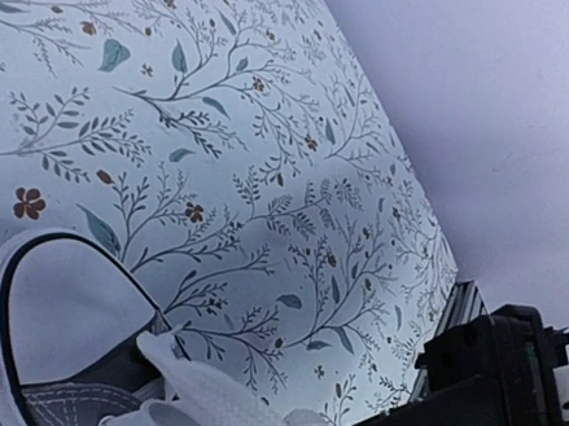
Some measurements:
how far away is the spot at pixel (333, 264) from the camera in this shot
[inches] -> 14.4
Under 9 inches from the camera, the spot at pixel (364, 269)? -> nope
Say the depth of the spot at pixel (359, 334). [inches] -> 14.1
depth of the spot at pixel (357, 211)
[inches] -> 17.0
